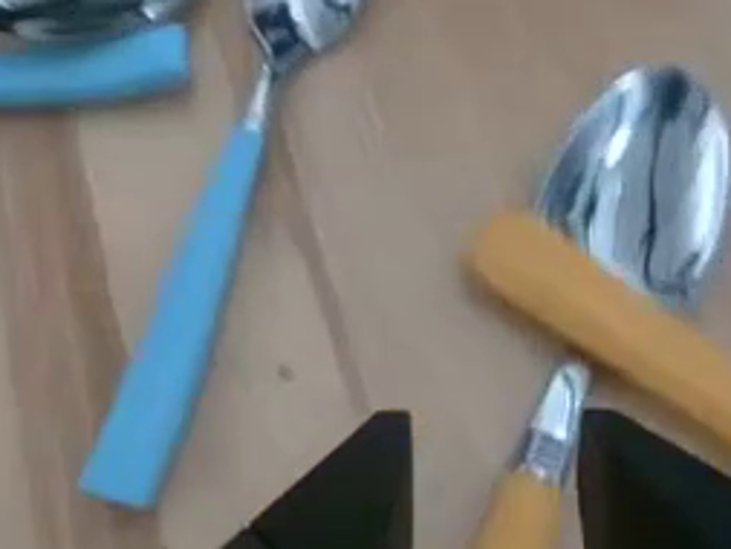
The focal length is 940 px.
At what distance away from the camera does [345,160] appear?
221 mm

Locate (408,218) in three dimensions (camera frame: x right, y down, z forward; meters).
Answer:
(0.010, -0.013, 0.215)

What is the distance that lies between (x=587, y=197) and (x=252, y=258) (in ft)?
0.247

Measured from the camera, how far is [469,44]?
233 millimetres

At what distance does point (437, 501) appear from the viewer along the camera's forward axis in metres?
0.191

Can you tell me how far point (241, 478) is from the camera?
193 millimetres

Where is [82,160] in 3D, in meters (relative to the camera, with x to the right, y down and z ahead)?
(-0.066, -0.027, 0.221)

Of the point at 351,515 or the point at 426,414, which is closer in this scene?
the point at 351,515

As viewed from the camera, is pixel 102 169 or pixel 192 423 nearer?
pixel 192 423

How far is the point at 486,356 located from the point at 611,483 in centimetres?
11.1

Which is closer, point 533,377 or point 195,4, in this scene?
point 533,377

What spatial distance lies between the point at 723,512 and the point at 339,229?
0.478 ft

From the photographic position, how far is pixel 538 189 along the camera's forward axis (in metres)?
0.217

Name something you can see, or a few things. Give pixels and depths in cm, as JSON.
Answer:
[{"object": "orange-handled spoon", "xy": [634, 195], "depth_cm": 20.0}]

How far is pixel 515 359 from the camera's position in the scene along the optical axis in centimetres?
20.2

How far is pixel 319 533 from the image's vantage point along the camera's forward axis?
0.241ft

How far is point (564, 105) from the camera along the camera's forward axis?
0.226 m

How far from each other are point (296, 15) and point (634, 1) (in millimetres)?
86
